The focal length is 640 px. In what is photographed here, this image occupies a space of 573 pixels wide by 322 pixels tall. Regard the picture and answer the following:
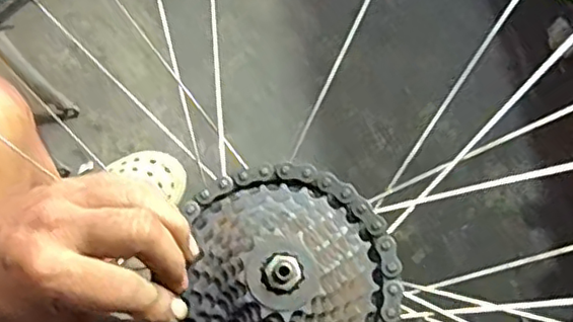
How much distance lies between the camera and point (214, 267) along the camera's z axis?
35.1 cm

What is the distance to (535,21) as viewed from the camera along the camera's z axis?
1.11 m

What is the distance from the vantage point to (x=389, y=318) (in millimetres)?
357

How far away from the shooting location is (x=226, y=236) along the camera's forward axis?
1.175 ft

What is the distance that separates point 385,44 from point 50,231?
0.95 metres

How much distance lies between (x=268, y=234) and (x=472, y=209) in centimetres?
80.1

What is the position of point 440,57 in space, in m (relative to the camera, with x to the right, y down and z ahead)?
(0.256, -0.173, 1.157)

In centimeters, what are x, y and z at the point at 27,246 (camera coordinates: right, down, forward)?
(-12.9, 4.3, 30.2)

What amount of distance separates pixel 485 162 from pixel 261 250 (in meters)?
0.84

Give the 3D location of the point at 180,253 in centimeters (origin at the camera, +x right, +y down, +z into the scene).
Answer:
(-5.7, 5.0, 33.4)

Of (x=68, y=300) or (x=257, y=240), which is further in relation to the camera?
(x=257, y=240)

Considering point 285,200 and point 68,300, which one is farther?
point 285,200

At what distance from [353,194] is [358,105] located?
85.0 centimetres

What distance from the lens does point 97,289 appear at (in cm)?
30.7

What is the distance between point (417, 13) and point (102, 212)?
0.93m

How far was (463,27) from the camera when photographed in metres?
1.13

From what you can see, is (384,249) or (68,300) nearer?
(68,300)

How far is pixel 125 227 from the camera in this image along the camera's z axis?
311 millimetres

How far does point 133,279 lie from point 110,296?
1.4 centimetres

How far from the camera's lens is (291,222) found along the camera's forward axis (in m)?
0.35

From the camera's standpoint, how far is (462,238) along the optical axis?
1092mm
